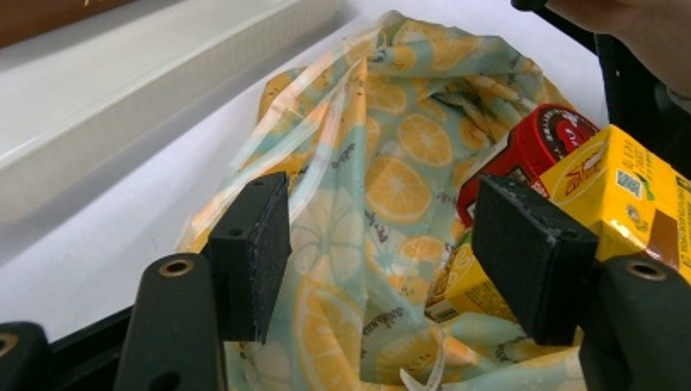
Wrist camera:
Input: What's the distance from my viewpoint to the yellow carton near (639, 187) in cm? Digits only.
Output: 13
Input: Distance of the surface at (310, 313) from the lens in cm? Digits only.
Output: 11
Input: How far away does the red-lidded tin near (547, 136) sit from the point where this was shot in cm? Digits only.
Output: 19
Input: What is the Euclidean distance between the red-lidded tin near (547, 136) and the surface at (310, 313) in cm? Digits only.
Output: 15
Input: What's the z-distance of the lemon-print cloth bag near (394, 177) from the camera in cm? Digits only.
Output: 24
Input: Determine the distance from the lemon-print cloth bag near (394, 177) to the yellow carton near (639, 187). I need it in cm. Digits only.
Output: 13
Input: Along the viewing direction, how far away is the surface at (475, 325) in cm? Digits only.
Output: 15
